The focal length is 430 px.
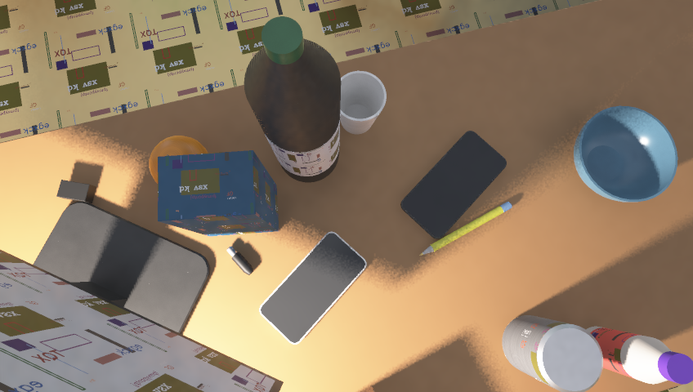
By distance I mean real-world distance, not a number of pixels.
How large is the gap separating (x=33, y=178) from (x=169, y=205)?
32.3cm

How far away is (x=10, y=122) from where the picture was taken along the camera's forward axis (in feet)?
4.695

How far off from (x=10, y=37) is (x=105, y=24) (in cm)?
32.5

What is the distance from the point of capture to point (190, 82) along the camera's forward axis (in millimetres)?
1471

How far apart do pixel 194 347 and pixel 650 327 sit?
1.939ft

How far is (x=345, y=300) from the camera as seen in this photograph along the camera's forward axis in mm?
584

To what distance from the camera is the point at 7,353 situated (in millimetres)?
276

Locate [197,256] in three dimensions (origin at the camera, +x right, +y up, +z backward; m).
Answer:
(-0.201, -0.082, -0.580)

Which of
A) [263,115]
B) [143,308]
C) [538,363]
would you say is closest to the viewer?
[263,115]

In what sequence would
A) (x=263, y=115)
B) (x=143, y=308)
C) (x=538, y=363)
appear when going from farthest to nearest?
(x=143, y=308) > (x=538, y=363) > (x=263, y=115)

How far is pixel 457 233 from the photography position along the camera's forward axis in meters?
0.593

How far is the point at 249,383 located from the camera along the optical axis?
16.63 inches

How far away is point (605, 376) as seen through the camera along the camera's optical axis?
1.885ft

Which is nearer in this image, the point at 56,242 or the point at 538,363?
the point at 538,363

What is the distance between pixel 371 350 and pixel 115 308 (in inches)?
12.40

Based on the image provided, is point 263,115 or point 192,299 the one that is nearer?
point 263,115

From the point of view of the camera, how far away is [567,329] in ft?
1.565

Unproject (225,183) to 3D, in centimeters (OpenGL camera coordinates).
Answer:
(-12.1, 1.3, -42.8)

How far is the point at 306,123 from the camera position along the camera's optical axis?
381 mm

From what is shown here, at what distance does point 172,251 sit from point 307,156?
0.248 m

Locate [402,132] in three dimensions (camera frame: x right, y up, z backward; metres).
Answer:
(0.082, 0.093, -0.628)

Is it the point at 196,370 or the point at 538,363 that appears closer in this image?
the point at 196,370

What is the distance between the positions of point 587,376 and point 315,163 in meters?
0.385
